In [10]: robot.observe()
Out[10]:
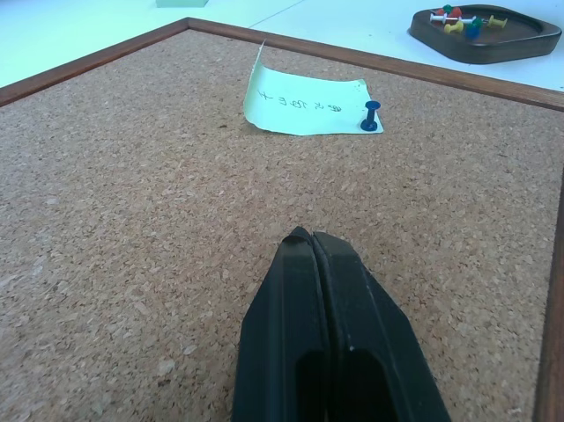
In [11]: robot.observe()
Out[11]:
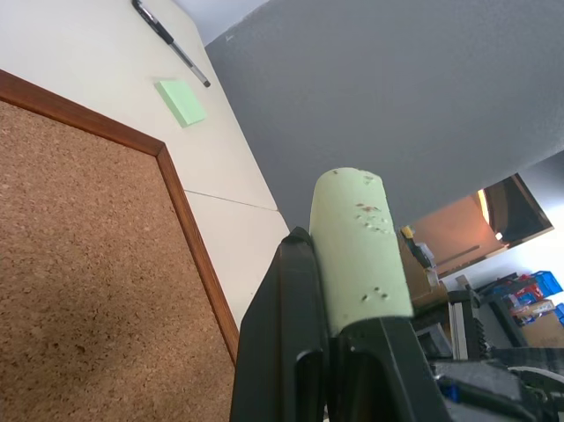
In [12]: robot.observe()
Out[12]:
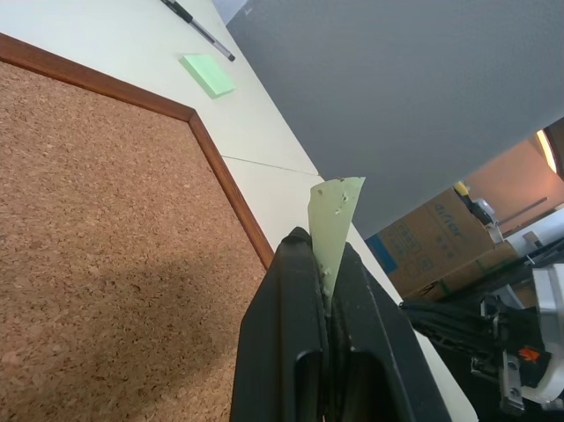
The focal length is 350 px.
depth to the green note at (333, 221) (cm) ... 8
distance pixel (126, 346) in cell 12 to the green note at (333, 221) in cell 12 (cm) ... 10
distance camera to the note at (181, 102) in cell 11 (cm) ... 39
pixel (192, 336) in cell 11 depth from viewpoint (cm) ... 21
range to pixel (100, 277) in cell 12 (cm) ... 14
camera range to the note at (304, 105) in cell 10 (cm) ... 19
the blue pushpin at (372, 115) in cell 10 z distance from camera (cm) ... 17
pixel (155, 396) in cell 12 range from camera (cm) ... 13
